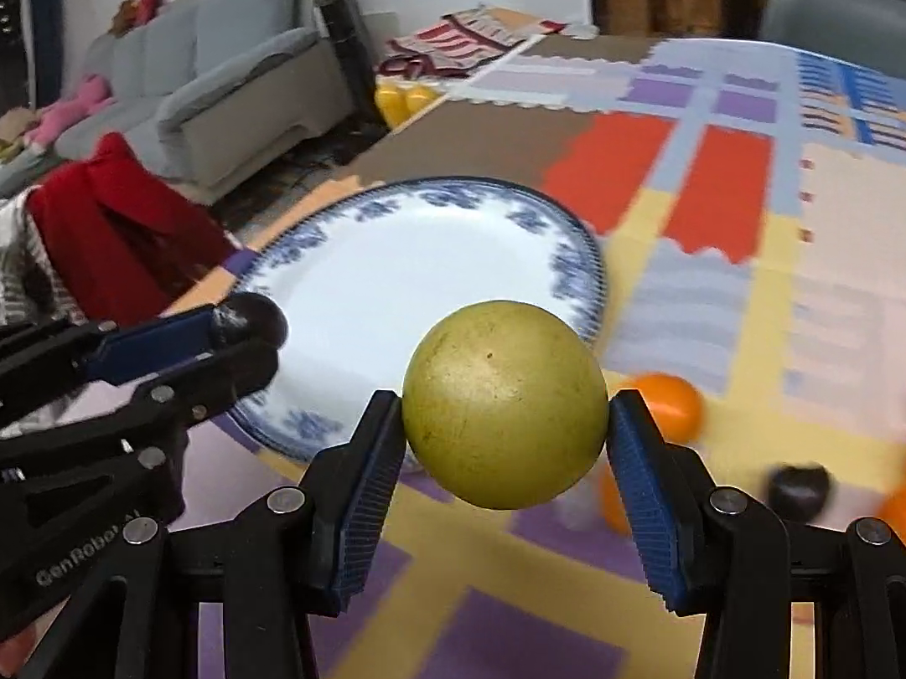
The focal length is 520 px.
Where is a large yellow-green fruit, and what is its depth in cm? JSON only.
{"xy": [504, 405], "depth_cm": 9.8}
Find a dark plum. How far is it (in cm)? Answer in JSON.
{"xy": [798, 487], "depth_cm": 14.8}
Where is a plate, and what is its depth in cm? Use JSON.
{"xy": [415, 265], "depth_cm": 29.9}
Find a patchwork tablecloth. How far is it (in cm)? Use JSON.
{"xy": [876, 223], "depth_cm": 28.1}
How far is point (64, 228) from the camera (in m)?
0.372
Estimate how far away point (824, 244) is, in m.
0.273
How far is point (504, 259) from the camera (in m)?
0.292
